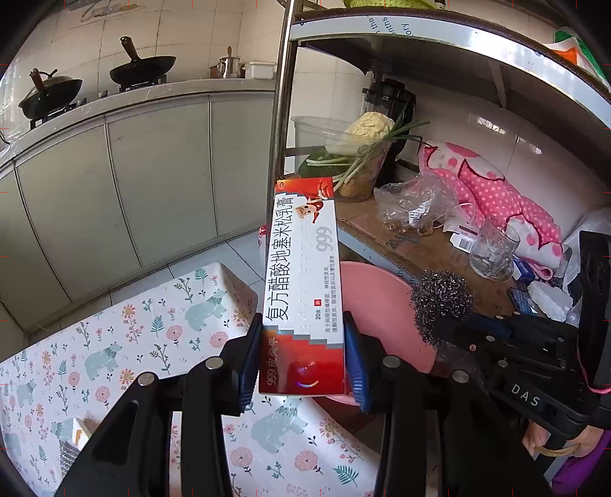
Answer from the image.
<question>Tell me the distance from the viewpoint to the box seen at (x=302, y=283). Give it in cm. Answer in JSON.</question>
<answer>{"answer_cm": 11.8}</answer>
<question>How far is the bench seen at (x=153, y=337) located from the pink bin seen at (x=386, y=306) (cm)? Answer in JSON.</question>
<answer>{"answer_cm": 36.0}</answer>
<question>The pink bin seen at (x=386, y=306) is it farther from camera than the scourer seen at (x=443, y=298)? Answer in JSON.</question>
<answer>{"answer": true}</answer>
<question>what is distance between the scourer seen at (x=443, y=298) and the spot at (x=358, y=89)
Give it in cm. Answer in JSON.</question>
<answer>{"answer_cm": 80.7}</answer>
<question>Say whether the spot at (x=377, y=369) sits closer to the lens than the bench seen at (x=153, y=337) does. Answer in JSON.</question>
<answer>{"answer": true}</answer>
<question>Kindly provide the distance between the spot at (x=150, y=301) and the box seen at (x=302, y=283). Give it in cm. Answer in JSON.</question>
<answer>{"answer_cm": 25.7}</answer>
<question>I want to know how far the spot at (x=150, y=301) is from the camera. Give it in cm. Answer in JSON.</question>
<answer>{"answer_cm": 26.6}</answer>
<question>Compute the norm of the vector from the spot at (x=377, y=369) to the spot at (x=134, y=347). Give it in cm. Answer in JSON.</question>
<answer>{"answer_cm": 28.5}</answer>
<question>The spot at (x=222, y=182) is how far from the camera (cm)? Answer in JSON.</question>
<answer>{"answer_cm": 93.2}</answer>
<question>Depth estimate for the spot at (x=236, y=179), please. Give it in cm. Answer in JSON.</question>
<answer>{"answer_cm": 96.7}</answer>
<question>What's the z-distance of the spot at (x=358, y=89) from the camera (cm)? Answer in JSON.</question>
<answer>{"answer_cm": 65.2}</answer>
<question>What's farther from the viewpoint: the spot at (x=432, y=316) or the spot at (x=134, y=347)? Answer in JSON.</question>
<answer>{"answer": "spot at (x=134, y=347)"}</answer>
